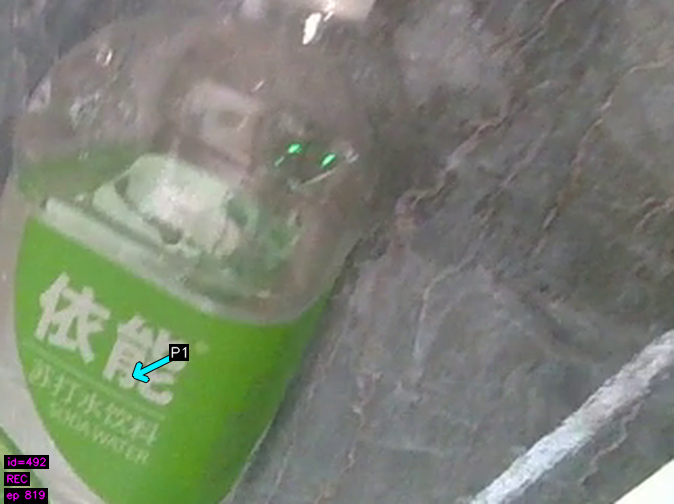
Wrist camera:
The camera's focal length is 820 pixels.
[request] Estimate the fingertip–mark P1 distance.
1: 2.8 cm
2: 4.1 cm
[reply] 2
